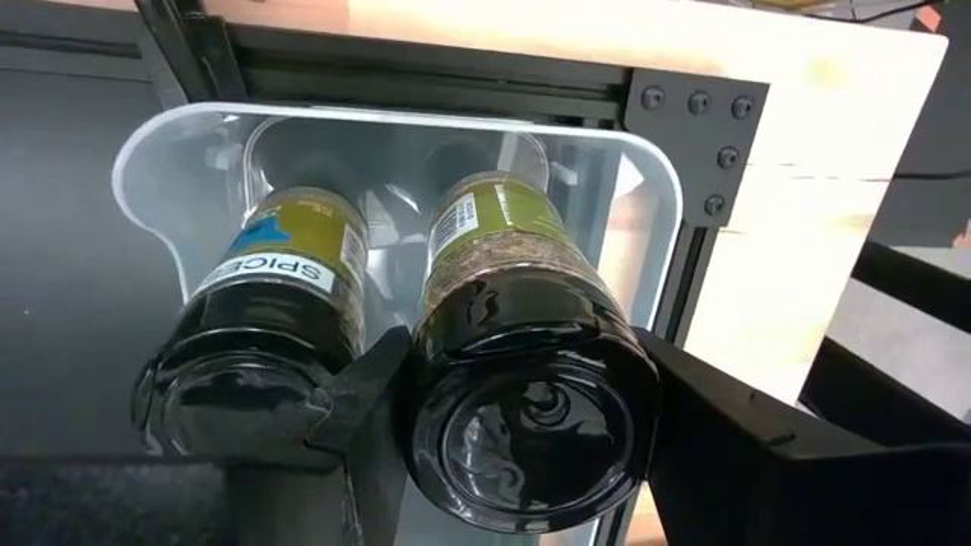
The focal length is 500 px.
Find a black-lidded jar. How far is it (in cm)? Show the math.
Position in the image: (531, 401)
Opposite edges: (415, 337), (657, 379)
Apparent size = √((657 - 415)² + (379 - 337)²) = 246 px
Actual size ≈ 4.2 cm
Depth = focal length × actual size / apparent size = 500 × 4.2 / 246 = 8.5 cm
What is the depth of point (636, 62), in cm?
20.3
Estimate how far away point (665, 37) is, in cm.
20.3
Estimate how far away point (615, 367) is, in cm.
7.8
